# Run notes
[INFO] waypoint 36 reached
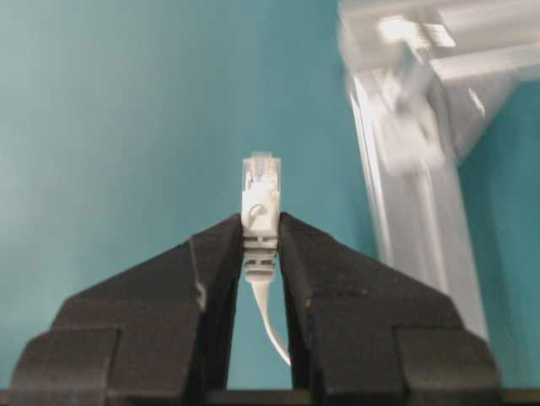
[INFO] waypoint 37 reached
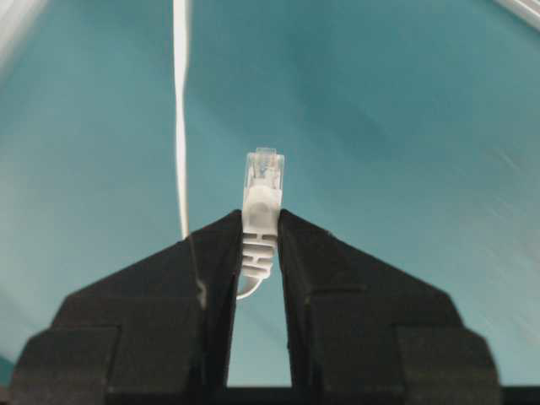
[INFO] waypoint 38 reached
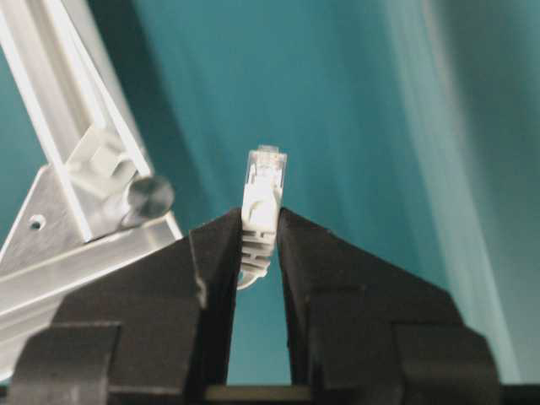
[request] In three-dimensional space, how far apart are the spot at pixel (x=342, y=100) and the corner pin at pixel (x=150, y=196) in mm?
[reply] ~137 mm
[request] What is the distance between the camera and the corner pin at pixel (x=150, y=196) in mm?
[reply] ~135 mm
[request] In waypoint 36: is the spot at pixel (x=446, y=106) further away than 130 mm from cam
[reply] yes
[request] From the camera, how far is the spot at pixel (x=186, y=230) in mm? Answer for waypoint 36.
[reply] ~231 mm
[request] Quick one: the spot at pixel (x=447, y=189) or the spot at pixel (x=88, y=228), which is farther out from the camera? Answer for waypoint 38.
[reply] the spot at pixel (x=447, y=189)
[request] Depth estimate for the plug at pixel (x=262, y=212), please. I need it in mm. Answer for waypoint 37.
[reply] ~151 mm
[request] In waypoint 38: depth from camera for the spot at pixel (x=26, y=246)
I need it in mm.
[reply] ~176 mm
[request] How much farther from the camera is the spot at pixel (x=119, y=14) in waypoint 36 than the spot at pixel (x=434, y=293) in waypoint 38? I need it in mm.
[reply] 153 mm
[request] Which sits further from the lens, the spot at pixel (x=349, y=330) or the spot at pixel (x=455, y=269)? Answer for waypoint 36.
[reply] the spot at pixel (x=455, y=269)
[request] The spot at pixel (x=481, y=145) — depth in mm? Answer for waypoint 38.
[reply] ~274 mm
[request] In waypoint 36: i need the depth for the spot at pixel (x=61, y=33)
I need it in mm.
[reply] ~241 mm
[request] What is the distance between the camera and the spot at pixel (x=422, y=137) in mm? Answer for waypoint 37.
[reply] ~208 mm
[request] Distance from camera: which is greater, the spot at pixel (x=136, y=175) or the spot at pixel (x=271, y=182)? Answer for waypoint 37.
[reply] the spot at pixel (x=136, y=175)
